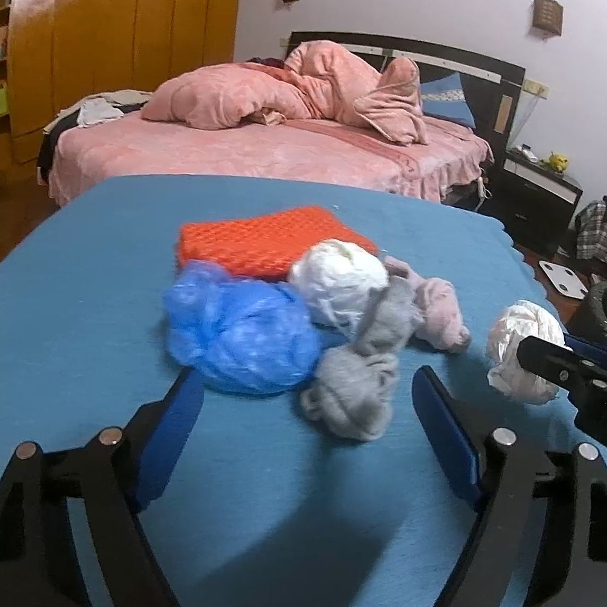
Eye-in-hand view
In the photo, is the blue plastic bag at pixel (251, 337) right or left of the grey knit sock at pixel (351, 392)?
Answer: Left
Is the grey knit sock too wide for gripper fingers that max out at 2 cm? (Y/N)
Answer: Y
